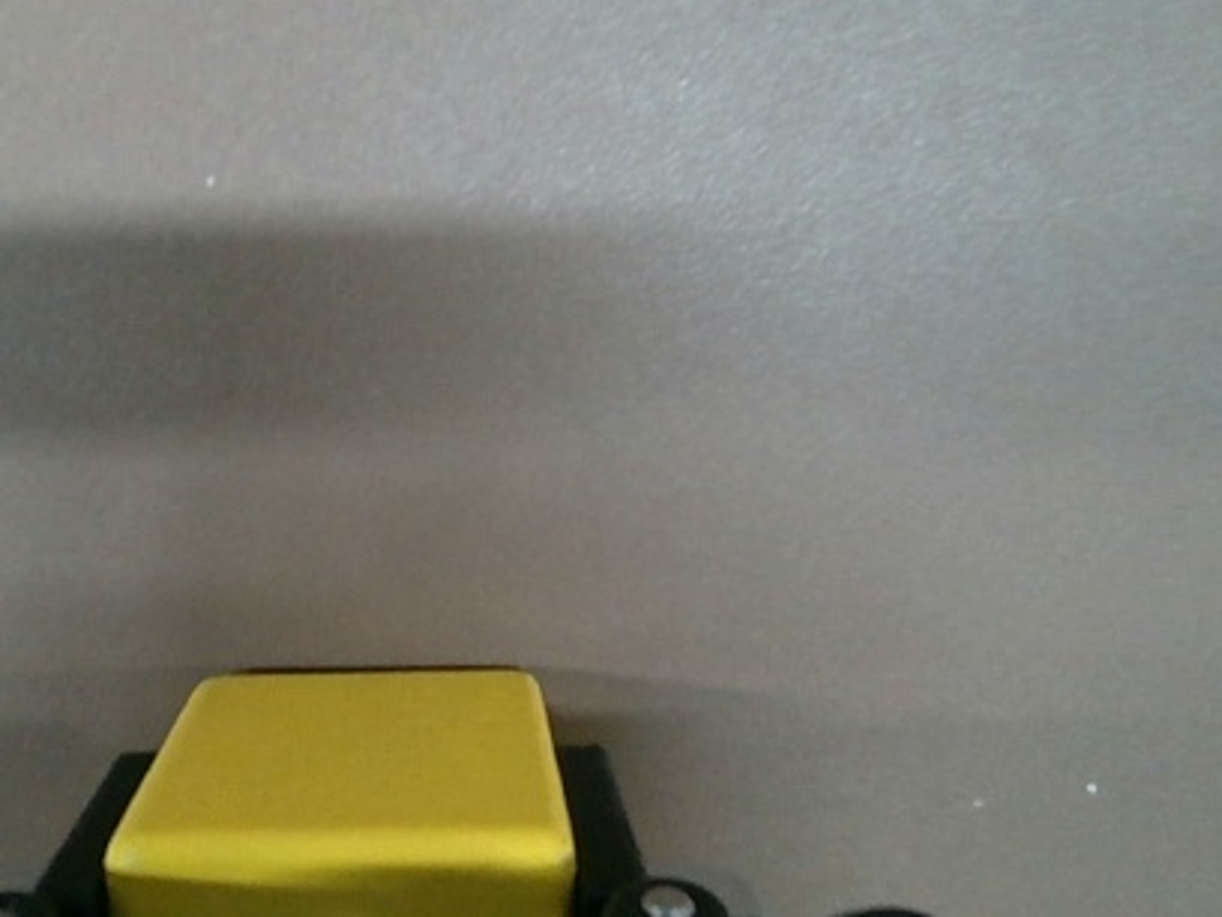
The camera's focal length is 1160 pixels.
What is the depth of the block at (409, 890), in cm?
12.2
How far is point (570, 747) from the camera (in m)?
0.162
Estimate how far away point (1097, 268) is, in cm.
15.4
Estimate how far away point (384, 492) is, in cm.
16.2
